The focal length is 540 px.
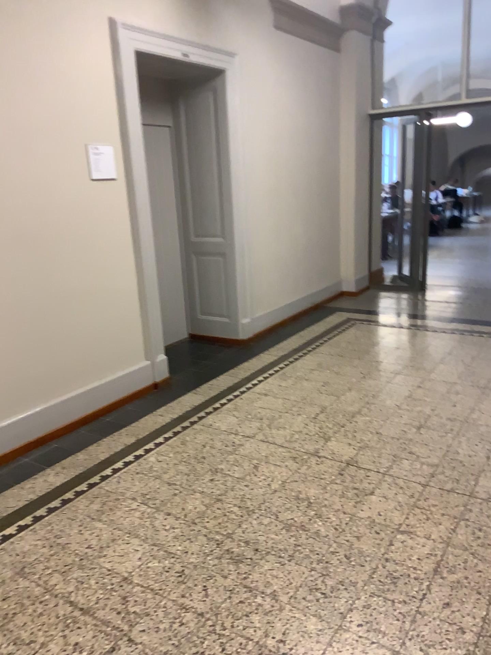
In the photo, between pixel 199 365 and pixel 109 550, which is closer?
pixel 109 550

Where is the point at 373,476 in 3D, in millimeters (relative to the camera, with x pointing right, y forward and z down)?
(642, 2705, 774)

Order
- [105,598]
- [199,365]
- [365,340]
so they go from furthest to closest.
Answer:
1. [365,340]
2. [199,365]
3. [105,598]

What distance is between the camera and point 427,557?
2117 millimetres

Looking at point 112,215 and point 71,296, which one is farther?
point 112,215

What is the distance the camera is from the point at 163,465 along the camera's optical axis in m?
2.92

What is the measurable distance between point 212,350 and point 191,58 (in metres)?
2.37

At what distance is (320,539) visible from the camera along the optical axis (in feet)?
7.41

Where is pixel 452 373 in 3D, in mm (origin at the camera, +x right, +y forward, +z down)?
(1524, 3977, 389)

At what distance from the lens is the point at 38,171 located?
313 cm

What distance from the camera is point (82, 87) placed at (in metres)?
3.33

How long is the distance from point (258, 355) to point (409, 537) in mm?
2502

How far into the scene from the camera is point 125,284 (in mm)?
3824

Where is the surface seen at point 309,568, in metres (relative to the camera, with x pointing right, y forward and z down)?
(0.25, 2.10, 0.96)

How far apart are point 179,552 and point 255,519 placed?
379 mm

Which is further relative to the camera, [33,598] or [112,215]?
[112,215]

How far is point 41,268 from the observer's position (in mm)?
3195

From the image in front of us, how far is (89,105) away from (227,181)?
1.57 metres

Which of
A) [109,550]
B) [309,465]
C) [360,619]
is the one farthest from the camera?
[309,465]

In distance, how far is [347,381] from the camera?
13.0 feet

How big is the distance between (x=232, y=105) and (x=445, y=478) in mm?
3457

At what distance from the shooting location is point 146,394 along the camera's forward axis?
12.9 feet

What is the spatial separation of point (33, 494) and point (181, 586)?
3.47ft
